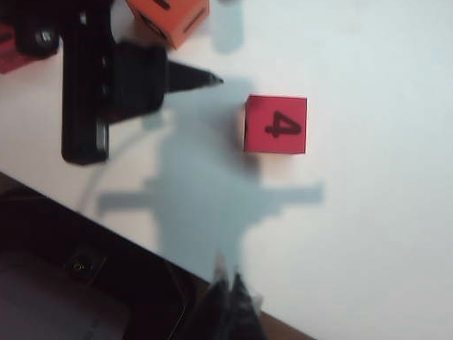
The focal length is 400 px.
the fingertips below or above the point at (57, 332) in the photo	above
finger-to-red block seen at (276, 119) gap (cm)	25.1
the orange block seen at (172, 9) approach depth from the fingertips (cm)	27.6
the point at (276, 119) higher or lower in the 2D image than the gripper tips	higher
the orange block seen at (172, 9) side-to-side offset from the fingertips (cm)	left: 7.6
